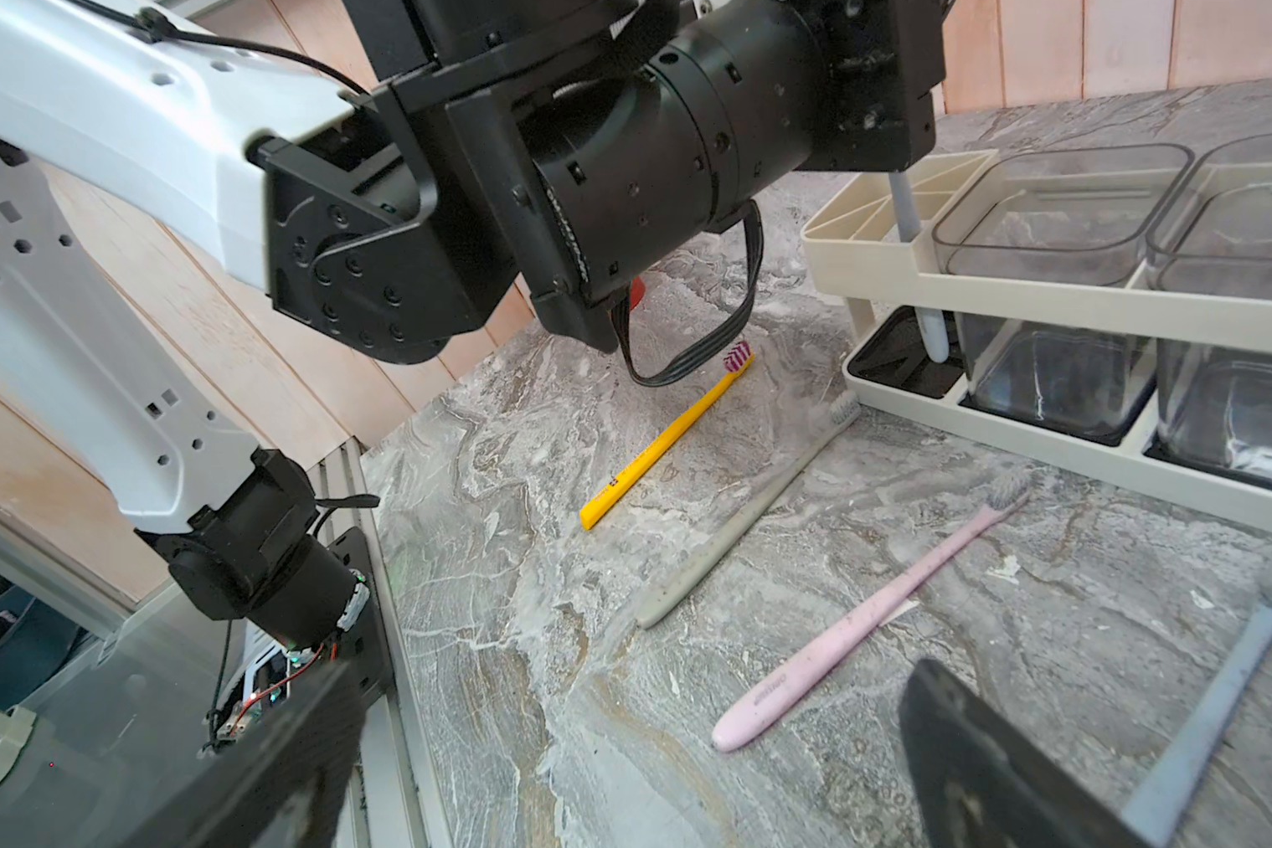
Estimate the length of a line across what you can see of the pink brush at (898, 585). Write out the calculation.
Physical size: about 19.4 cm
Opposite edges: (717, 746), (1025, 473)
Size in pixels = sqrt((1025 - 717)^2 + (746 - 473)^2) = 412 px
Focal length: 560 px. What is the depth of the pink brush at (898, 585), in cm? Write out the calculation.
Depth = focal length * physical size / size in pixels = 560 * 19.4 / 412 = 26.4 cm
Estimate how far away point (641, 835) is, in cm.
24.0
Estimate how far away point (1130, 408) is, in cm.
25.5
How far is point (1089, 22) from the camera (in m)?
0.511
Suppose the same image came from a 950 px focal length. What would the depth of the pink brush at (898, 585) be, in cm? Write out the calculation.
Depth = focal length * physical size / size in pixels = 950 * 19.4 / 412 = 44.7 cm
